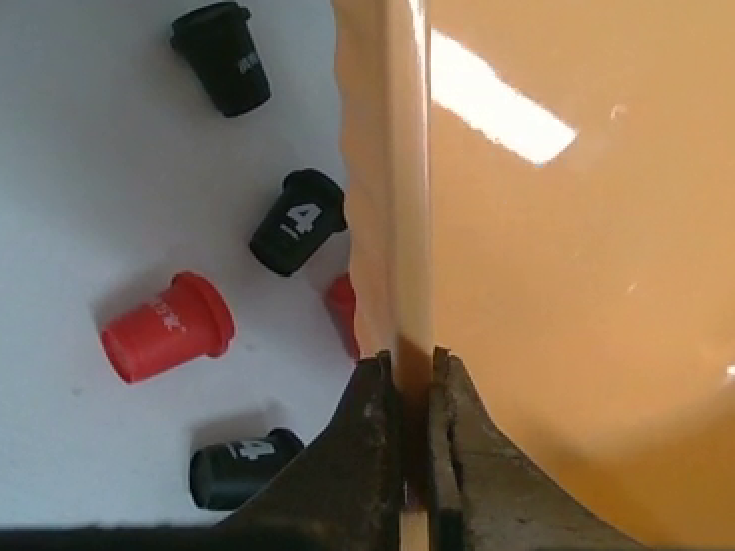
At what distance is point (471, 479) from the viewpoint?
8.6cm

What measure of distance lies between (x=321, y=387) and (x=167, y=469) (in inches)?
3.41

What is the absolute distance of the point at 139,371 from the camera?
0.29 m

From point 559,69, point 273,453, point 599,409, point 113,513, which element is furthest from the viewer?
point 273,453

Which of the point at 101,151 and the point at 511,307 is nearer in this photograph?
the point at 511,307

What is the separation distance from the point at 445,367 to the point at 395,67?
0.05 m

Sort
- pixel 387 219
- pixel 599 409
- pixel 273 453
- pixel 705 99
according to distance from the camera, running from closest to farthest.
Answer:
pixel 387 219 < pixel 705 99 < pixel 599 409 < pixel 273 453

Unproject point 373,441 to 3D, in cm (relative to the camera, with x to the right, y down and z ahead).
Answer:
(0.1, 2.0, 9.7)

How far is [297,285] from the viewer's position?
0.37m

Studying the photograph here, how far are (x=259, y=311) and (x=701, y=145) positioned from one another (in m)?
0.20

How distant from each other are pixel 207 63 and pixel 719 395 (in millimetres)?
232

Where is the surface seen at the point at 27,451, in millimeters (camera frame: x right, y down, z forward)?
(-119, 62, 273)

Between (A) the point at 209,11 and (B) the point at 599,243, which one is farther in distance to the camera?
(A) the point at 209,11

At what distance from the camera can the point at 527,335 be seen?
0.21 metres

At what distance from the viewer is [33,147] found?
289mm

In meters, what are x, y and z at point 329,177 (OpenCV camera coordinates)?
(-0.017, -0.045, 0.357)

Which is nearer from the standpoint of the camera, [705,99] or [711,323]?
[705,99]

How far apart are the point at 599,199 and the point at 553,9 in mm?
53

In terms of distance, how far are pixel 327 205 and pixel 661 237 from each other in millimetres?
165

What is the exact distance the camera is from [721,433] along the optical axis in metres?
0.23

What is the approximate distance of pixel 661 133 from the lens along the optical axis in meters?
0.20

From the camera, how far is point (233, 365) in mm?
339

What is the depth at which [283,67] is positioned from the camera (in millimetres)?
383
